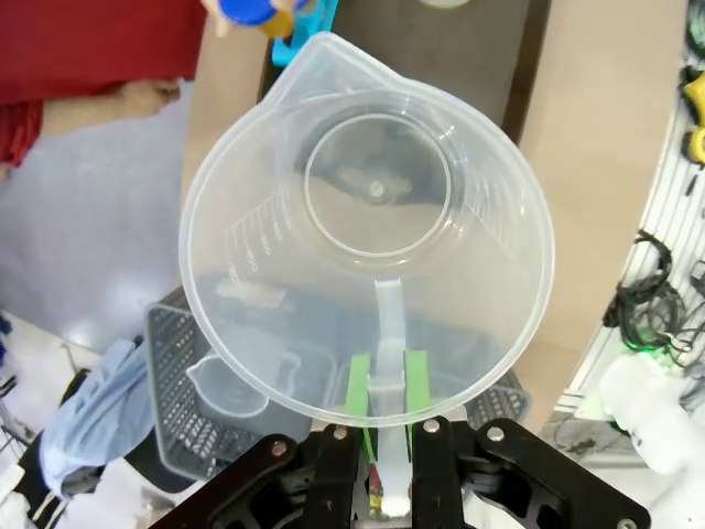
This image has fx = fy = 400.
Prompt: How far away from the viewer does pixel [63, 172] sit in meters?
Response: ~1.446 metres

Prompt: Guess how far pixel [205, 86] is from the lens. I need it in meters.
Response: ~0.422 metres

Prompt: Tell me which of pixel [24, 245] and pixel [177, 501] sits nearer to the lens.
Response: pixel [24, 245]

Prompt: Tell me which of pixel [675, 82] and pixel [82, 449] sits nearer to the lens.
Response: pixel [675, 82]

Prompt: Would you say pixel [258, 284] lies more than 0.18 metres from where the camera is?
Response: nope

